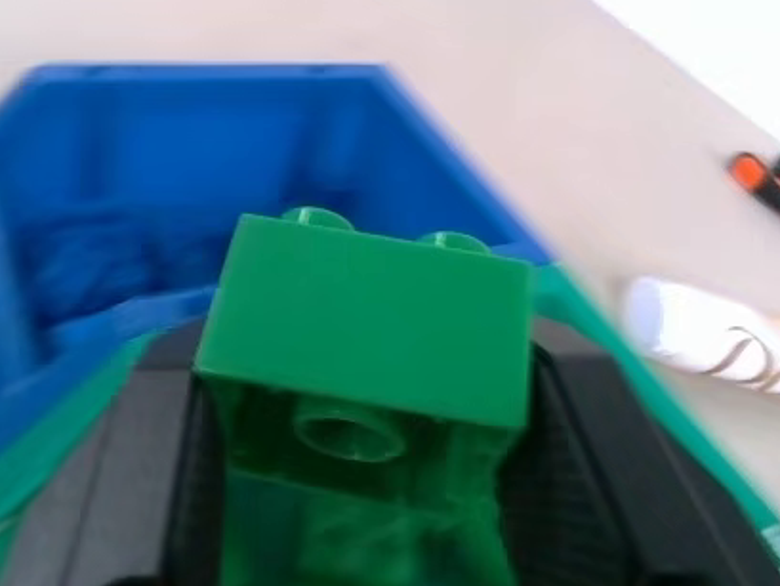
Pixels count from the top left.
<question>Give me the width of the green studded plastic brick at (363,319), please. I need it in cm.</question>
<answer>3.2 cm</answer>
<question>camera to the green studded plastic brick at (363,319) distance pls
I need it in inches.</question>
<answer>3.0 in</answer>
